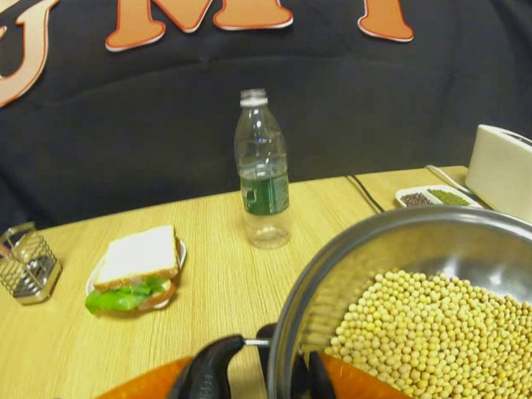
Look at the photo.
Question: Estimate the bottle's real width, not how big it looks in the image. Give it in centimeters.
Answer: 5.3 cm

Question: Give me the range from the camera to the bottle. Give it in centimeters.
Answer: 25.4 cm

